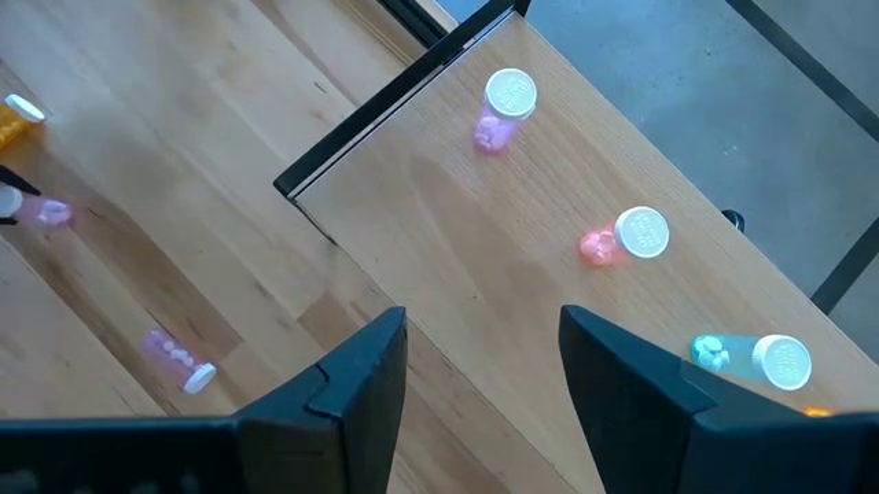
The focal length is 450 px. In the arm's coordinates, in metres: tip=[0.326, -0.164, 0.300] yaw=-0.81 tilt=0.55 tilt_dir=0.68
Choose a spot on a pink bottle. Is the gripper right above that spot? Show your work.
Pink bottle: pixel (501, 107)
Where the gripper would land: (452, 329)
Error right in the image ≈ 0.021 m
Error up in the image ≈ 0.111 m
Image right, in the arm's axes = (cos(yaw), sin(yaw)) = (cos(-0.81), sin(-0.81)) = (0.689, -0.724)
Image up, in the arm's axes = (-sin(yaw), cos(yaw)) = (0.724, 0.689)
Move = error right × image right + error up × image up = 0.021 × (0.689, -0.724) + 0.111 × (0.724, 0.689) = (0.095, 0.061) m
New position = tip + move = (0.326, -0.164) + (0.095, 0.061) = (0.421, -0.103) m
Distance to move = √(0.095² + 0.061²) = 0.113 m
Lined up (within 0.02 m)? 0.113 ≥ 0.02, so no
